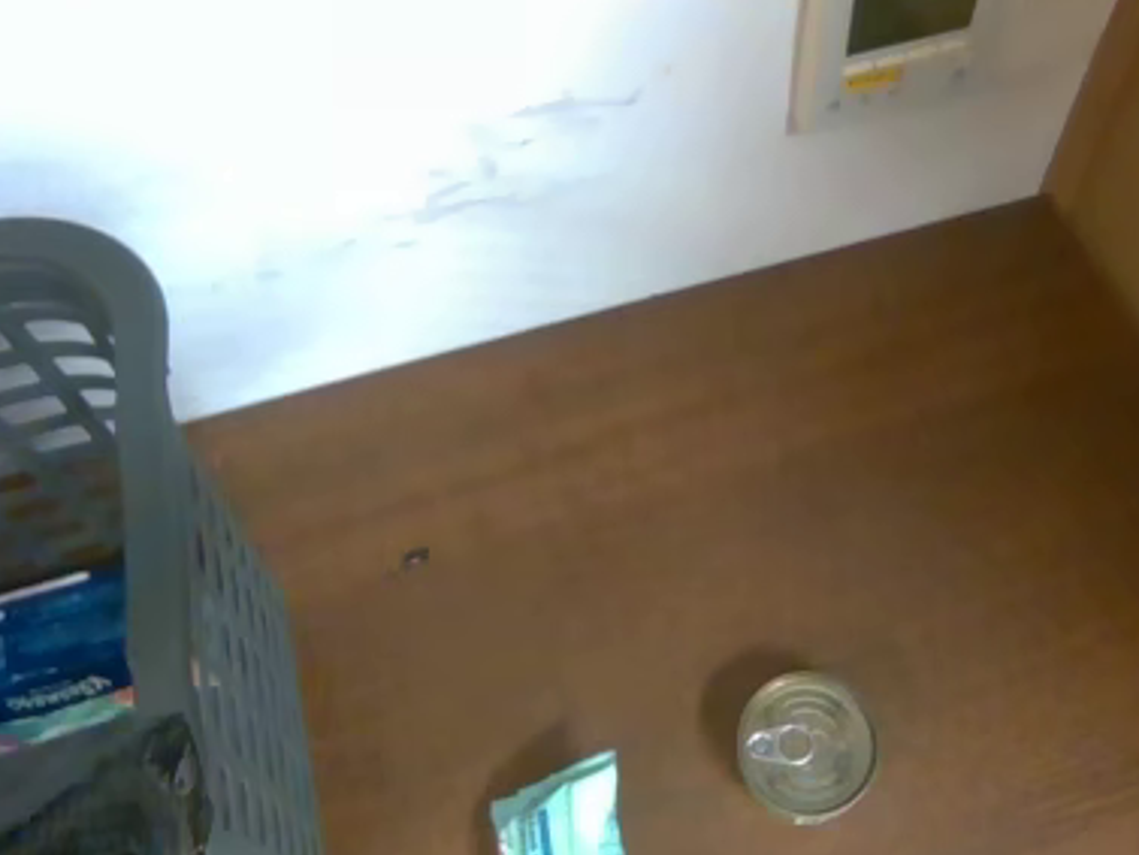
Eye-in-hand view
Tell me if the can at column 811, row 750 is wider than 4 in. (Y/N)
N

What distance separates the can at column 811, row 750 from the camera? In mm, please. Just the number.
522

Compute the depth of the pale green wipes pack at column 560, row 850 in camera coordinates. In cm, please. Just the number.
48.5

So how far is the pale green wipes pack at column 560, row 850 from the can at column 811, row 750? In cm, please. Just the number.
13.8

